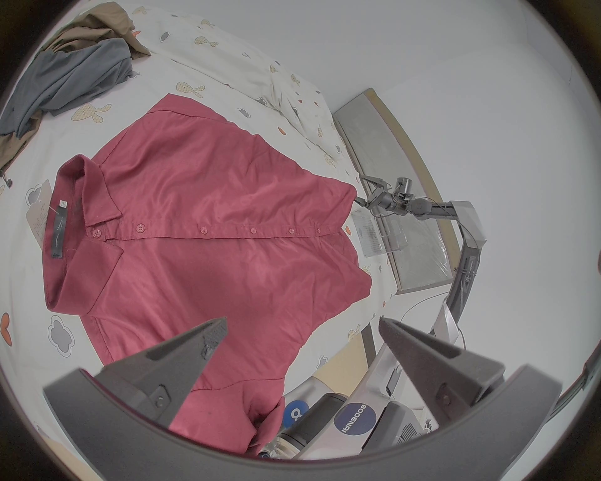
the spot at 228,146 camera range: 0.262 m
closer to viewer the spot at 287,203 vs the spot at 195,237: the spot at 195,237
the spot at 351,372 camera range: 0.917 m
foreground pick, the spot at 266,173 vs the spot at 219,361: the spot at 219,361
camera-to-spot at 317,288 distance: 0.354 m
est. distance the spot at 317,288 to the spot at 219,361: 0.242 m
the spot at 195,237 distance from the spot at 266,173: 0.217 m
the spot at 228,146 / the spot at 351,372 distance: 1.368 m
